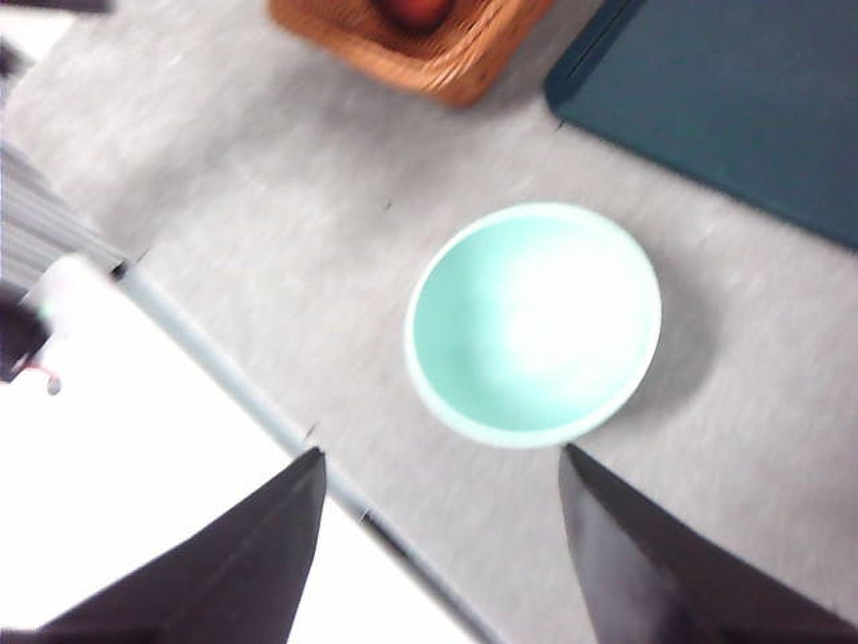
In order to align with the teal bowl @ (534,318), should the arm translate left or right?
right

find the forward offset of the teal bowl from the fingertips along the approach axis
about 214 mm

Say whether the basket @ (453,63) is less than 450 mm from the pincer tips. Return a boolean.
true

